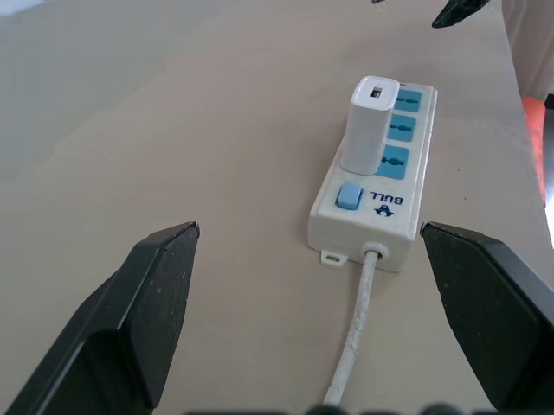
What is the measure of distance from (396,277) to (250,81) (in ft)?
0.846

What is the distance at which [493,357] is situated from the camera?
0.229 ft

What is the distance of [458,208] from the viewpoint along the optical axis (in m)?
0.228

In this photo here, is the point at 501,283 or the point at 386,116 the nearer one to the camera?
the point at 501,283

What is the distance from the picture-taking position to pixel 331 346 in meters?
0.163

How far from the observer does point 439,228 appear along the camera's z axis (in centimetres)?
9.5

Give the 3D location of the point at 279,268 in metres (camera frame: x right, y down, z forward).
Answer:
(0.001, 0.035, 0.197)

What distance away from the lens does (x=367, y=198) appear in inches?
7.58

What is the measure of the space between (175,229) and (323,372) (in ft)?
0.349

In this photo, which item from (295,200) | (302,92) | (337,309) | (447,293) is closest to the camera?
(447,293)

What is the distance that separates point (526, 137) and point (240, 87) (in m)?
0.267

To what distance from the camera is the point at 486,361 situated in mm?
72

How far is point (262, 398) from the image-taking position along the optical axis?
0.147 m

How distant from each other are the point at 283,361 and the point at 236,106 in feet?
0.792

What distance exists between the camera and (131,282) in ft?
0.214

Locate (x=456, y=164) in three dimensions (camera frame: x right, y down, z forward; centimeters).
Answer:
(13.9, -3.4, 26.0)

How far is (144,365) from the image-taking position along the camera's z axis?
2.48 inches

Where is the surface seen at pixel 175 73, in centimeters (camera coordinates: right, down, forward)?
(-11.3, -15.1, 37.5)

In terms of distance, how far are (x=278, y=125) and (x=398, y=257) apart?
6.55 inches

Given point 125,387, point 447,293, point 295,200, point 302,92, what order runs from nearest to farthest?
point 125,387 → point 447,293 → point 295,200 → point 302,92

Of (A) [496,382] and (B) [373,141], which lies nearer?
(A) [496,382]

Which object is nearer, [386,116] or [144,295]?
[144,295]
